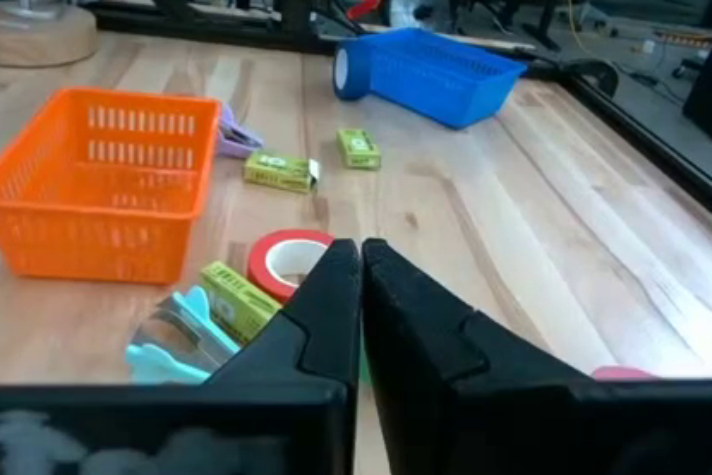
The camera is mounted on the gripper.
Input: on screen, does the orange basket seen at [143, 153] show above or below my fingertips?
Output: Above
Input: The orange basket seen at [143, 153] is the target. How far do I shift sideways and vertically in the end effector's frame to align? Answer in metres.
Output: 0.140 to the left; 0.073 down
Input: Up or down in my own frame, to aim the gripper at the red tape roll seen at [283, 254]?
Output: down
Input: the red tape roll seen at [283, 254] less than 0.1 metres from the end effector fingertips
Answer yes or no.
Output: No
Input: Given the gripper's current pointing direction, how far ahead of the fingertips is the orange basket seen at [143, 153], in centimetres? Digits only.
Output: 29.3
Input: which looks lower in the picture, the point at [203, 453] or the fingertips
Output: The point at [203, 453]
